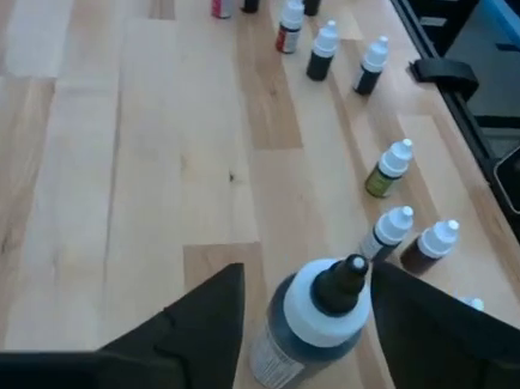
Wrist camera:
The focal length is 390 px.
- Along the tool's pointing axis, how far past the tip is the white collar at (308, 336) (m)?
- 0.009 m
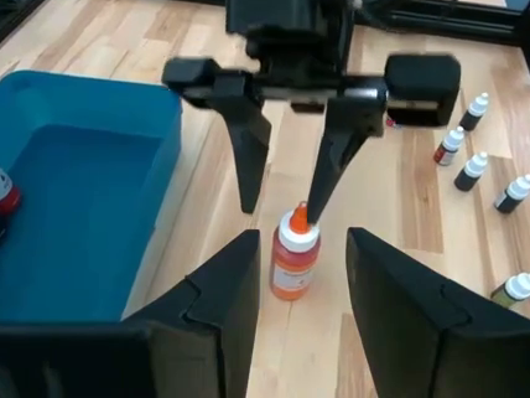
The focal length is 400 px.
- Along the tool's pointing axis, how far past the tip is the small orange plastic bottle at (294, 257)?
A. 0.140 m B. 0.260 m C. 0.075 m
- A
